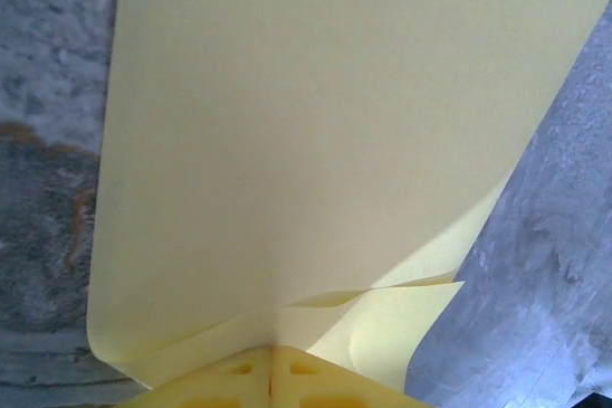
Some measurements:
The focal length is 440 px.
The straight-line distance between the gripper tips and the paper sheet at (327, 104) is 5.7 cm.
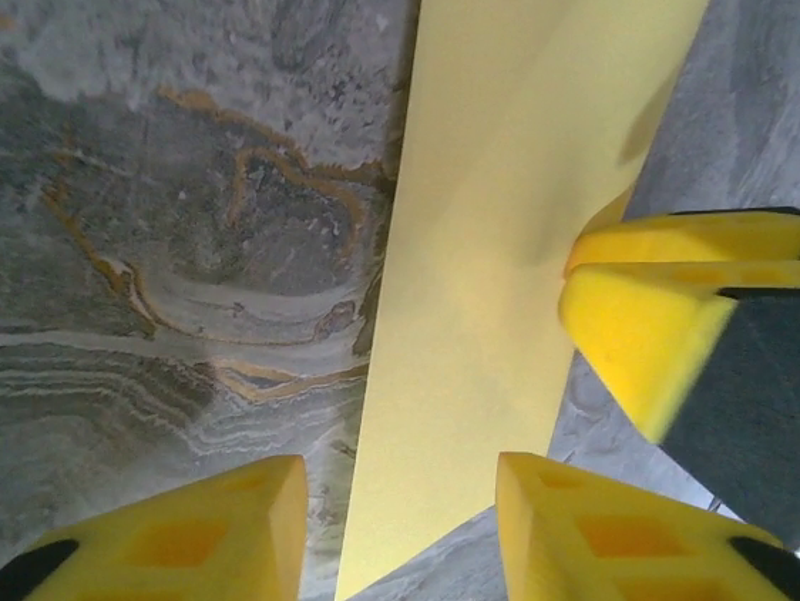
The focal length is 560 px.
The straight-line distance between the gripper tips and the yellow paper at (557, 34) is 9.7 cm.
